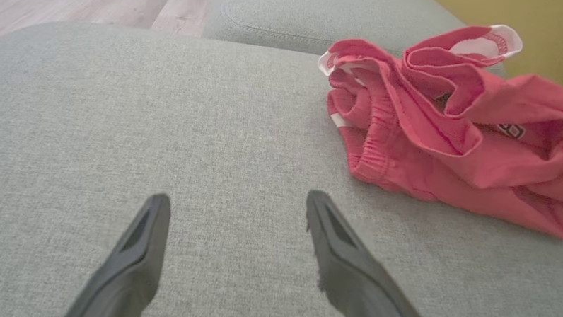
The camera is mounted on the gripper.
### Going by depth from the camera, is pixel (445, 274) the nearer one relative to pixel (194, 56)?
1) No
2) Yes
2

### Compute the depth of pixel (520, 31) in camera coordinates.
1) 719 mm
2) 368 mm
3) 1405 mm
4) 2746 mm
1

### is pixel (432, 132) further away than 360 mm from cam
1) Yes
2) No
2

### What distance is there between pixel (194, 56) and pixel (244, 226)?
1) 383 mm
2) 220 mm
2

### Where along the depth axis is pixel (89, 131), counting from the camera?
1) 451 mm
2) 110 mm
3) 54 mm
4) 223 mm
4

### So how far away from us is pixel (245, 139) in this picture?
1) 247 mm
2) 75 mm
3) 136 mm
1

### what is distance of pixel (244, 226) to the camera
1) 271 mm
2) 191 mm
2

